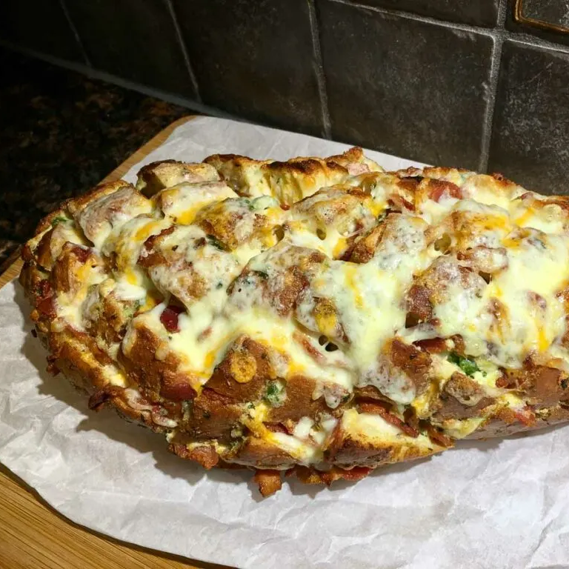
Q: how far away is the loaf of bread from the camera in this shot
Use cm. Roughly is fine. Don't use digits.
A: Forty-one centimetres.
